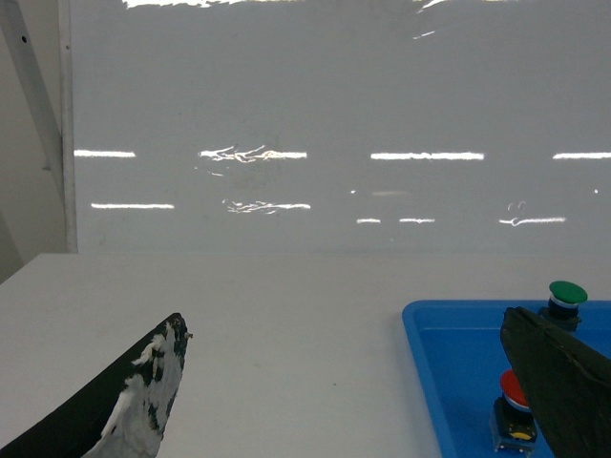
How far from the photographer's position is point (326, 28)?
0.624m

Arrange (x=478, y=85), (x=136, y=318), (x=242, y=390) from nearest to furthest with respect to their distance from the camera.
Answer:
(x=242, y=390) < (x=136, y=318) < (x=478, y=85)

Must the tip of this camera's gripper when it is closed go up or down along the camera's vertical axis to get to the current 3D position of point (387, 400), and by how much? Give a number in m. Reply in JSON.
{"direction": "down", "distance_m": 0.146}

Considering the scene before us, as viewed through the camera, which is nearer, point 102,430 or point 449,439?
point 102,430

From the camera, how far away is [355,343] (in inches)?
18.66

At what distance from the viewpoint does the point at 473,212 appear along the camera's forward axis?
0.673m

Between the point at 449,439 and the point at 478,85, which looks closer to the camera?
the point at 449,439

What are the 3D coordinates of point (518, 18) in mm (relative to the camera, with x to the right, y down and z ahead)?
(325, -353, 617)

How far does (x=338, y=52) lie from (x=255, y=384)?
517mm

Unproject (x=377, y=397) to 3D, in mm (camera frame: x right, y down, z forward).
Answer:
(65, 167, 405)

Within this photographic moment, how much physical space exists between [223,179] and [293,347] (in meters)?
0.333

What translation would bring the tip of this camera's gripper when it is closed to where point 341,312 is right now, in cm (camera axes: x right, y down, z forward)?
(2.7, 7.8, 42.8)

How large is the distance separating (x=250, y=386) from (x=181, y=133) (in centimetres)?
44.4

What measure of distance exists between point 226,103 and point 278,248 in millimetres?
261

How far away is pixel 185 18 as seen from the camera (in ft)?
2.049

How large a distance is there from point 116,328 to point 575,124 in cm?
77.5

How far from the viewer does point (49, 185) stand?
0.714m

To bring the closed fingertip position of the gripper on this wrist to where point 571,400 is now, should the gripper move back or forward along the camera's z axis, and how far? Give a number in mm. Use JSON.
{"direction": "back", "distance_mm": 21}

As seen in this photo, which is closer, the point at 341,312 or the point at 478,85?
the point at 341,312

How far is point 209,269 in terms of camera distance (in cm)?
62.5

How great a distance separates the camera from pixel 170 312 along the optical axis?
1.738 feet

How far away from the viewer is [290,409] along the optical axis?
1.295 ft

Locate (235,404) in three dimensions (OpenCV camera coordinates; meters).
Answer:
(-0.083, 0.172, 0.401)

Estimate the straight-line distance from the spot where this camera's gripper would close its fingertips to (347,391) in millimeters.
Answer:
345

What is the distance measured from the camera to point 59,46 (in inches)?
24.72

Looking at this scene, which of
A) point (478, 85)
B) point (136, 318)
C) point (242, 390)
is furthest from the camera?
point (478, 85)

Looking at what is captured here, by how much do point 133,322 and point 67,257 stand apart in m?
0.249
